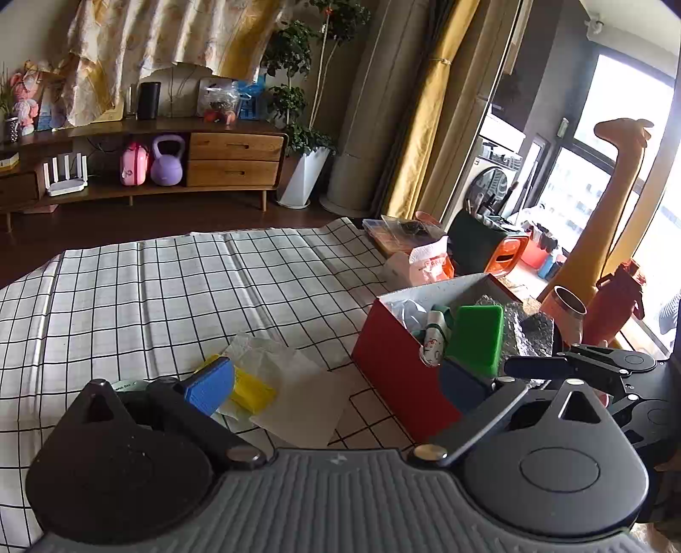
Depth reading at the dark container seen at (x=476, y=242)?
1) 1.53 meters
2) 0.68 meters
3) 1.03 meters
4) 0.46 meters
2)
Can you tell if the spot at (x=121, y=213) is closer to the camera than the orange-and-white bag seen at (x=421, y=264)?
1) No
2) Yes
1)
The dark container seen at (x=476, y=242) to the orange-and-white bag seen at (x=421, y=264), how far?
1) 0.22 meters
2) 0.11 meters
1)
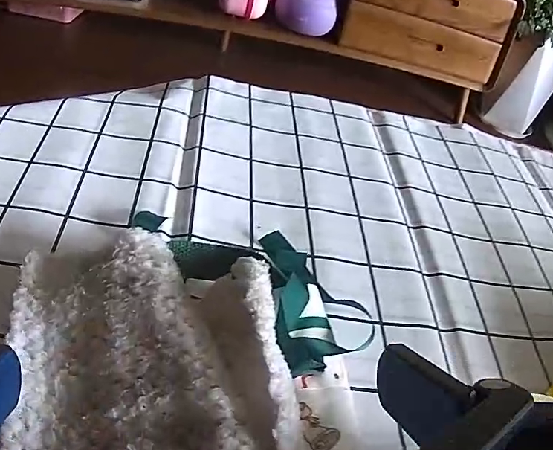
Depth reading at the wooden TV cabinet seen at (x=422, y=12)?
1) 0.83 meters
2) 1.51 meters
2)
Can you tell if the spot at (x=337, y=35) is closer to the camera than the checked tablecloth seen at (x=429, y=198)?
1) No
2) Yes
1)
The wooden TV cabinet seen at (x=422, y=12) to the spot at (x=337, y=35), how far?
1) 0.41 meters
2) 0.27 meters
2)
